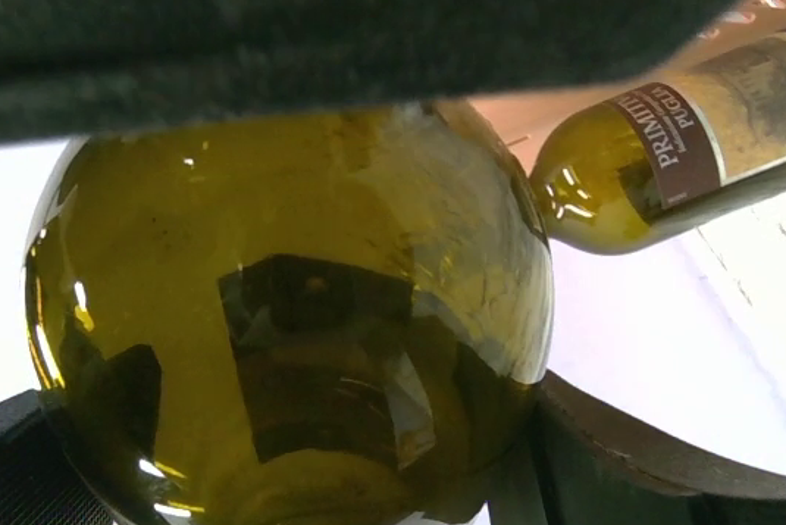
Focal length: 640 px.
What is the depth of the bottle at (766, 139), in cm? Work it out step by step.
True size ≈ 6.7 cm
Endpoints: (731, 50), (785, 188)
Apparent size = √((785 - 731)² + (188 - 50)²) = 148 px
Distance = focal length × true size / apparent size = 640 × 6.7 / 148 = 29.0 cm
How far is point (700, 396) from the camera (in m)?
0.60
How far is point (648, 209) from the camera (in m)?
0.28
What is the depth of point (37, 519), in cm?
8.9
